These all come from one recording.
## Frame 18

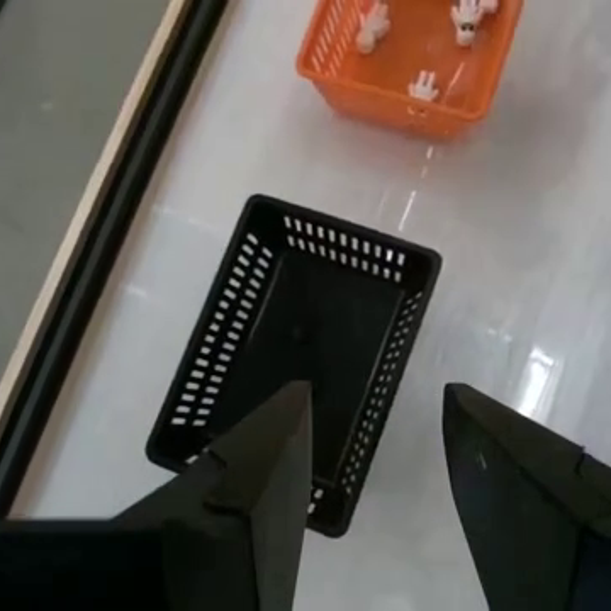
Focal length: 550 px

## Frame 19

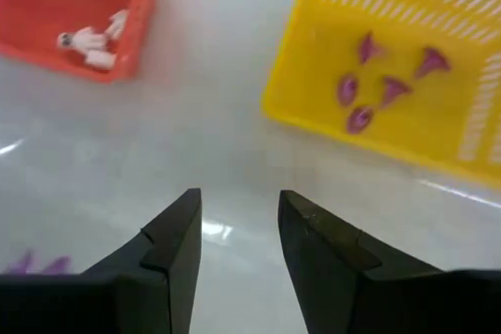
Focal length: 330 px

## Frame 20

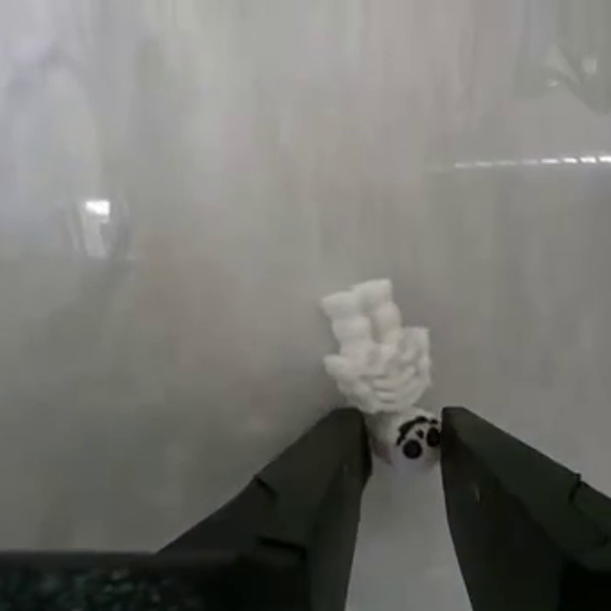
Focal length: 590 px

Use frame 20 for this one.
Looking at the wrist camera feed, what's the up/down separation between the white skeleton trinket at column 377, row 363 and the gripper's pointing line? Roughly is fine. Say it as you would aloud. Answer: One centimetre up.
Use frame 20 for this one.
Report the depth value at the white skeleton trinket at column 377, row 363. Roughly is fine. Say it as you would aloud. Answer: Twelve centimetres.
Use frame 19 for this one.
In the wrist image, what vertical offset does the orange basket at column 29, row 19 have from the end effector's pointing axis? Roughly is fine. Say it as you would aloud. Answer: Six centimetres up.
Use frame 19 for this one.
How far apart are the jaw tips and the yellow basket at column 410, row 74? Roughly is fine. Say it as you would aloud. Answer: Nineteen centimetres.
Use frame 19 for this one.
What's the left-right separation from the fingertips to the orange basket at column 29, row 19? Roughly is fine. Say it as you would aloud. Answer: Sixteen centimetres to the left.
